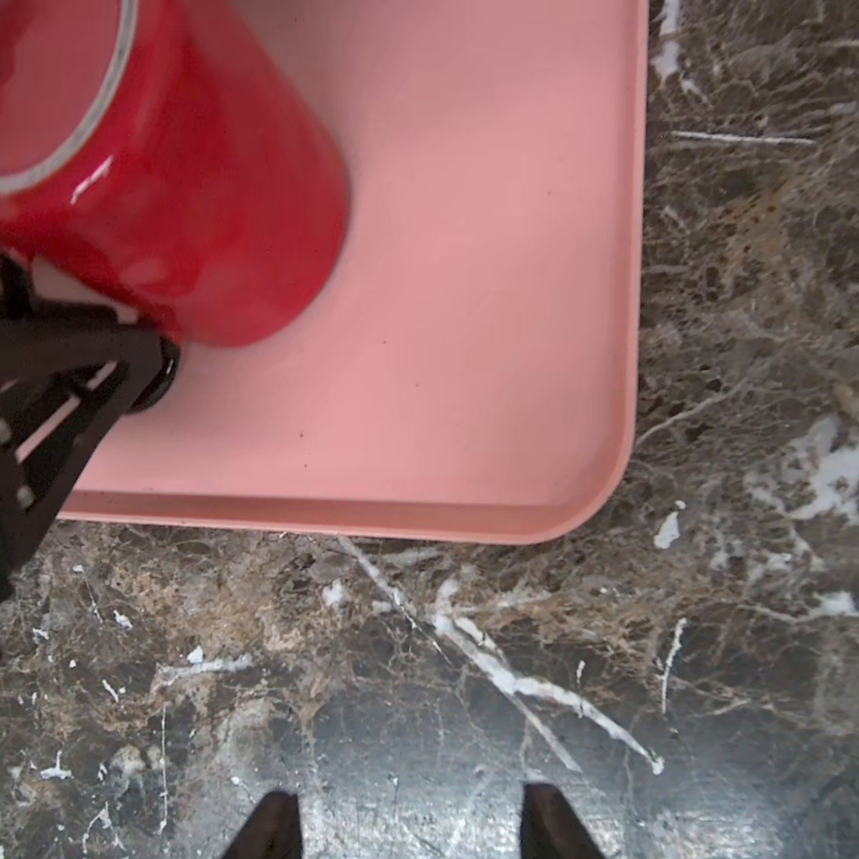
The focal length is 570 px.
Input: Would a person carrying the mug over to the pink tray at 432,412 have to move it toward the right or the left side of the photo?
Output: Right.
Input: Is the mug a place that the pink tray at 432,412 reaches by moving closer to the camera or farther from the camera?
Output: Closer.
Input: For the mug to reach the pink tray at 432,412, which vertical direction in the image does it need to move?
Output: Down.
